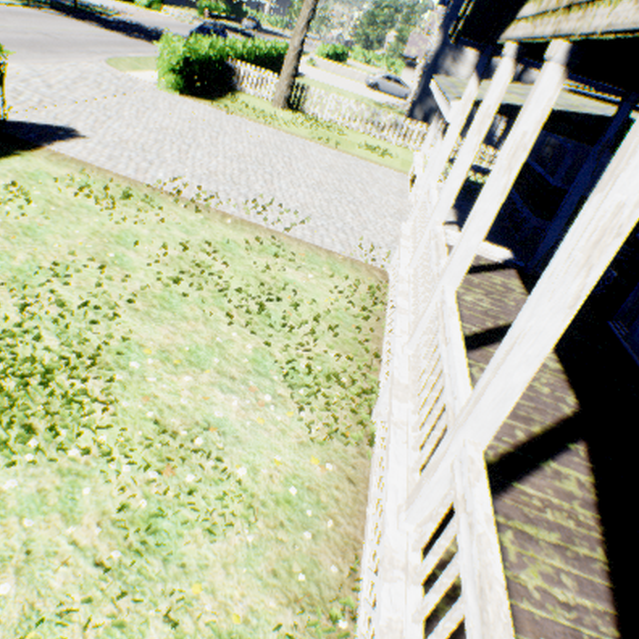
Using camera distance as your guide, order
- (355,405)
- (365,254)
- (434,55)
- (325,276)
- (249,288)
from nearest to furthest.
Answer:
(355,405) < (249,288) < (325,276) < (365,254) < (434,55)

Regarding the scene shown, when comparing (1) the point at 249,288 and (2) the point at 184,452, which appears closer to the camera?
(2) the point at 184,452

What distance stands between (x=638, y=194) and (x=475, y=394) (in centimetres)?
147

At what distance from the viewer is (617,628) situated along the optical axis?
4.01m

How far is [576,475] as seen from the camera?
5432mm

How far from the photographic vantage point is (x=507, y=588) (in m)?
3.97

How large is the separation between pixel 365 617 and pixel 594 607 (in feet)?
5.62

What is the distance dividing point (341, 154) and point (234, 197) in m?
8.75

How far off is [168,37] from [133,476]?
738 inches

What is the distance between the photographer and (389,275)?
10.9m

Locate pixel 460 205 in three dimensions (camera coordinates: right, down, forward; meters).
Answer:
(4.83, -3.97, 18.24)

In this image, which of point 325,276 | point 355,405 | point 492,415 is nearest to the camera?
point 492,415

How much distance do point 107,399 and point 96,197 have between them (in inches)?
219

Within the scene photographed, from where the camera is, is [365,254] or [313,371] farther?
[365,254]

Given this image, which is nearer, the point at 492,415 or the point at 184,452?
the point at 492,415

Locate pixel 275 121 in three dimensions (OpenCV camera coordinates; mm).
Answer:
(-1885, -8182, 20992)

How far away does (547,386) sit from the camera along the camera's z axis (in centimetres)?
683

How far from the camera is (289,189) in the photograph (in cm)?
1383

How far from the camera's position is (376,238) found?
12696 mm

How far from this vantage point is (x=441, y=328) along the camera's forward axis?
5207 mm

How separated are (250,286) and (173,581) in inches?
206

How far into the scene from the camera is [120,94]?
55.7 ft

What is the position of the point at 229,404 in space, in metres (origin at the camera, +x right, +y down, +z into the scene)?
(-1.08, 1.00, 6.08)
